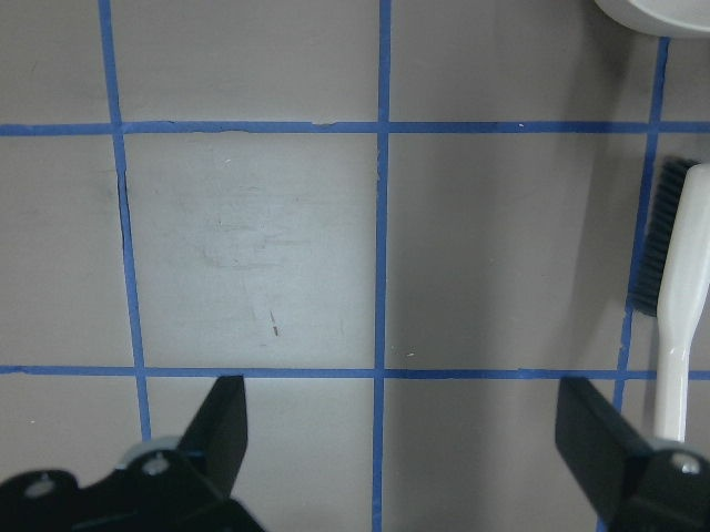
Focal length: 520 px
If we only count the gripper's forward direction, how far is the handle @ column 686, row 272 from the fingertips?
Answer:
28.0 cm
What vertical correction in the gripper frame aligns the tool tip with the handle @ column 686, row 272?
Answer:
down: 2.4 cm
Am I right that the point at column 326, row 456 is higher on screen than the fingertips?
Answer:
no
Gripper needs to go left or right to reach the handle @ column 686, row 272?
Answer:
right
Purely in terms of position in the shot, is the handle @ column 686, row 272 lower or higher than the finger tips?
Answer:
higher
